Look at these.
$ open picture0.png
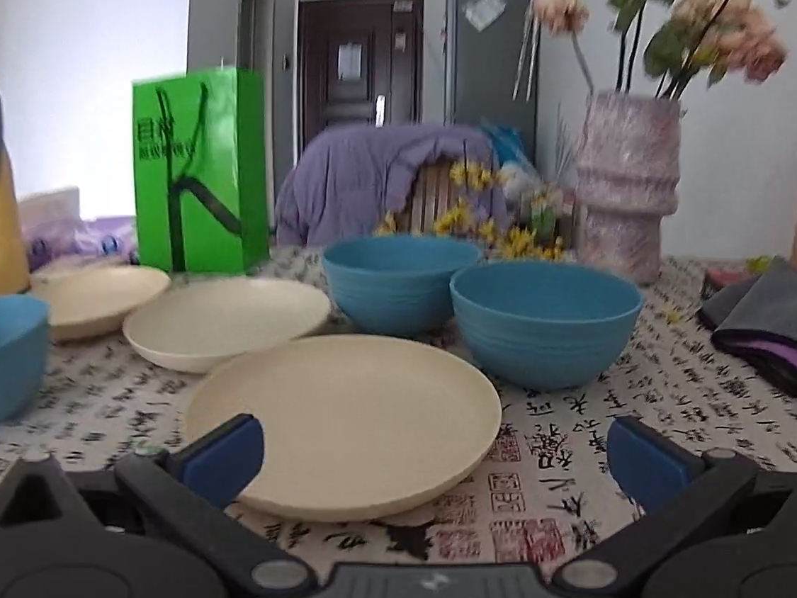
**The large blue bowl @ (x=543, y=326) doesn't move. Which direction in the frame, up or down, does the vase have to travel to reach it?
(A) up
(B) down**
B

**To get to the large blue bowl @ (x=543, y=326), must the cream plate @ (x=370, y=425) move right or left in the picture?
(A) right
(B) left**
A

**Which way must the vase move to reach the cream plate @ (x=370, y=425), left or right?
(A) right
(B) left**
B

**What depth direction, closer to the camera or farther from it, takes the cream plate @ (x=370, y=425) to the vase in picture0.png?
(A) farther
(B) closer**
A

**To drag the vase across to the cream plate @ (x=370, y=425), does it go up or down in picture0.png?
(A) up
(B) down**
B

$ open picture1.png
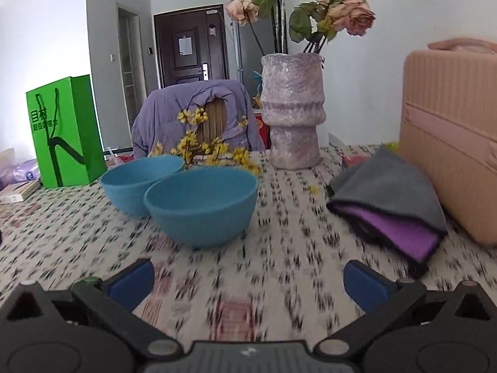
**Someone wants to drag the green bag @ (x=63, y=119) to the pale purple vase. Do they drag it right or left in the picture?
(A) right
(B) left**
A

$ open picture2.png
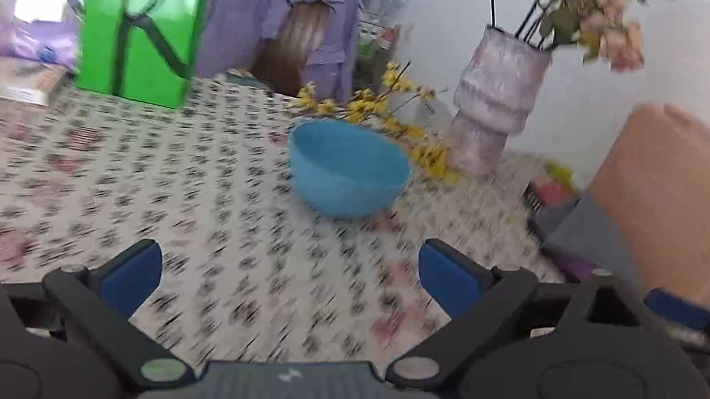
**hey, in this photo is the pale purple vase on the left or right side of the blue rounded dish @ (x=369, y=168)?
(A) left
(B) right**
B

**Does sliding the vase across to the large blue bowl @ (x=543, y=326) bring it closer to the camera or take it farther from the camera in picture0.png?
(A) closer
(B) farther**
A

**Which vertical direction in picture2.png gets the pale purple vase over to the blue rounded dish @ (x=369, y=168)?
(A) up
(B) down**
B

